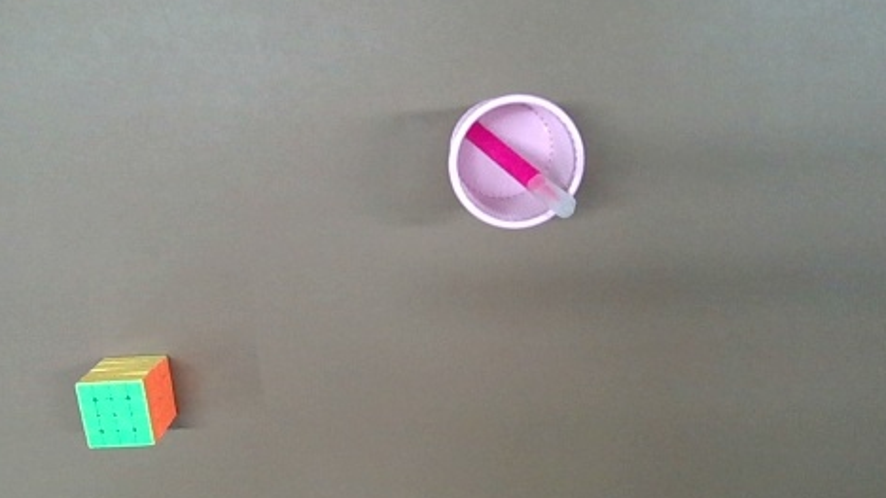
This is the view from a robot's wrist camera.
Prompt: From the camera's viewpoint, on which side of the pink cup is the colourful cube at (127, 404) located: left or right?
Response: Left

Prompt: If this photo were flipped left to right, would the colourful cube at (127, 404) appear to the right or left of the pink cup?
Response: Right

